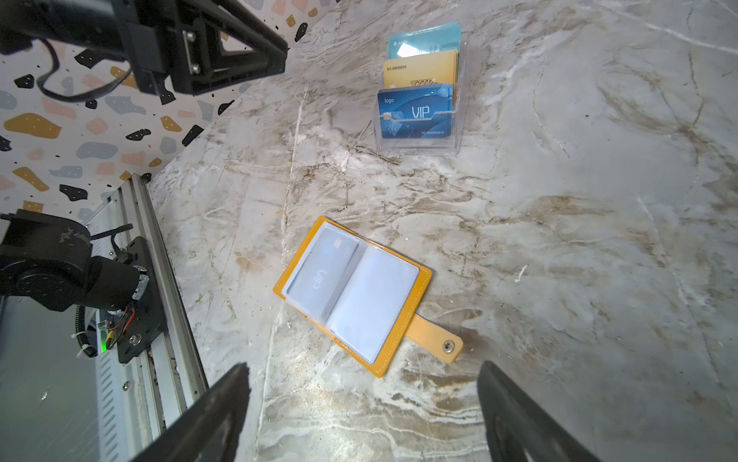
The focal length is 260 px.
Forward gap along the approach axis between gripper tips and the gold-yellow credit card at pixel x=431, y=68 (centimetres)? 28.7 cm
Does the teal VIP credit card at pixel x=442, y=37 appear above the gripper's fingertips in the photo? yes
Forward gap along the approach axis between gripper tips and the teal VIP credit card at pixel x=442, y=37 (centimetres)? 30.2 cm
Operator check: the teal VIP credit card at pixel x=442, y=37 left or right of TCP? right
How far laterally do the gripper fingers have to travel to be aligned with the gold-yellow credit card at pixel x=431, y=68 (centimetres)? 8.4 cm right
